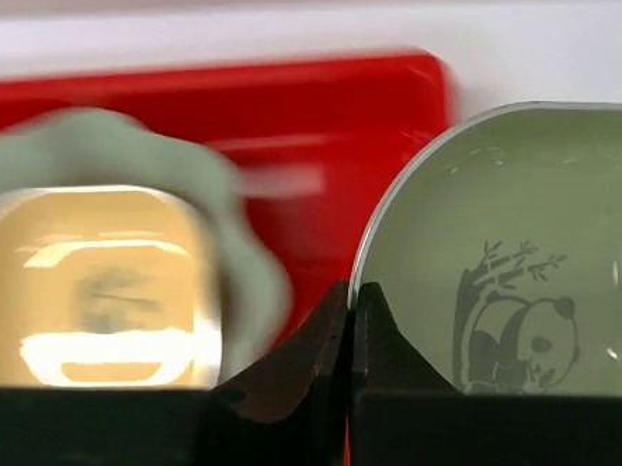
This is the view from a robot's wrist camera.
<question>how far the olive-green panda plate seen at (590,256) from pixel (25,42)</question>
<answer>407 millimetres</answer>
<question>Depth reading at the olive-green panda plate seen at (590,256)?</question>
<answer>164 millimetres</answer>
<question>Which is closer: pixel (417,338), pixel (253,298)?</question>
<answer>pixel (417,338)</answer>
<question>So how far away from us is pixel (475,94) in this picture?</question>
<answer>356 millimetres</answer>
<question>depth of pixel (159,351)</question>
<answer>323 millimetres</answer>
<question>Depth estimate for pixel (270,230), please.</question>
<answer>362 millimetres</answer>
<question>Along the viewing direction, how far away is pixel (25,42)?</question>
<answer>412 millimetres</answer>
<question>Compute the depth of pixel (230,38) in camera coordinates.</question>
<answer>387 millimetres</answer>
